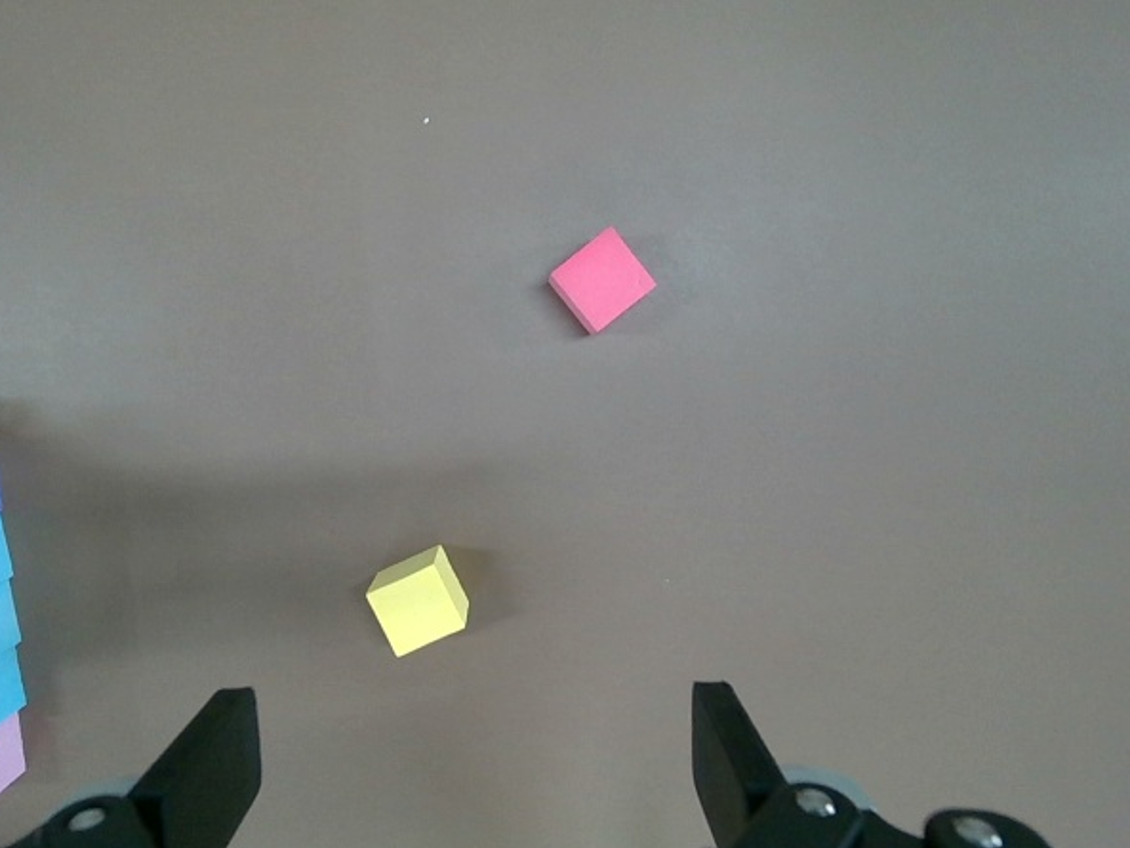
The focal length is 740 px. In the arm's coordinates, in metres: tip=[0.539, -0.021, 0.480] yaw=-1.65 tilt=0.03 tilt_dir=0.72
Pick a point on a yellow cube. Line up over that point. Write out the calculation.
Yellow cube: at (416, 597)
Where the gripper would land: (520, 446)
Error right in the image ≈ -0.085 m
Error up in the image ≈ -0.116 m
Image right, in the arm's axes = (cos(yaw), sin(yaw)) = (cos(-1.65), sin(-1.65)) = (-0.079, -0.997)
Image up, in the arm's axes = (-sin(yaw), cos(yaw)) = (0.997, -0.079)
Move = error right × image right + error up × image up = -0.085 × (-0.079, -0.997) + (-0.116) × (0.997, -0.079) = (-0.109, 0.094) m
Goal = tip + move = (0.539, -0.021) + (-0.109, 0.094) = (0.430, 0.073) m
Distance to move = √((-0.109)² + 0.094²) = 0.144 m
Already lined up (within 0.02 m)? 0.144 ≥ 0.02, so no
